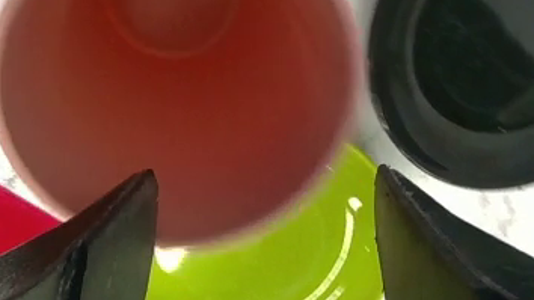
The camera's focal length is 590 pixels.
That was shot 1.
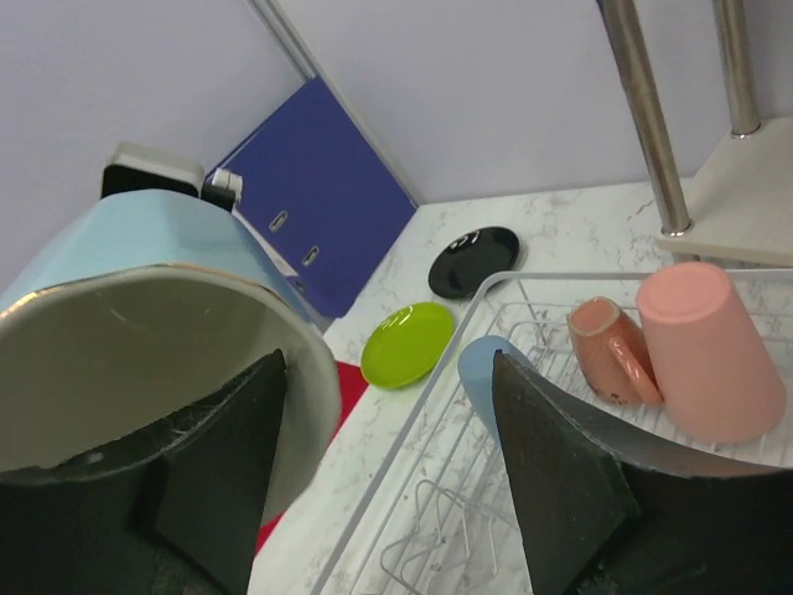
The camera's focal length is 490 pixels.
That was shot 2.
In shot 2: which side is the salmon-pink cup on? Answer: right
